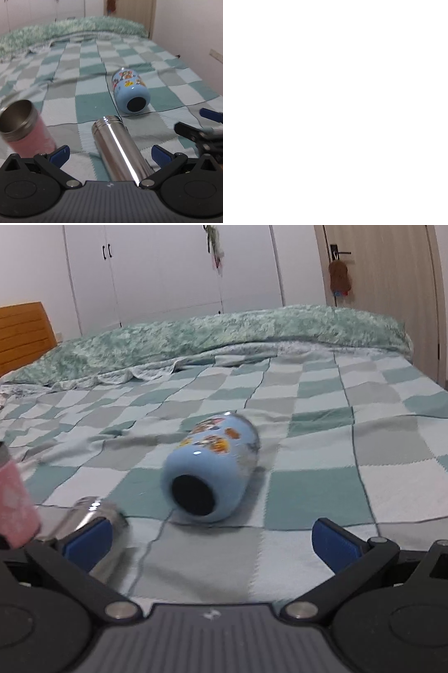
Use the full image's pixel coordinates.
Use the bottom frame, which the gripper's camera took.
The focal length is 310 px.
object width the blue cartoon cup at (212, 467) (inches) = 3.0
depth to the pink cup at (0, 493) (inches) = 10.2
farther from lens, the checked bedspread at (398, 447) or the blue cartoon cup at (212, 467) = checked bedspread
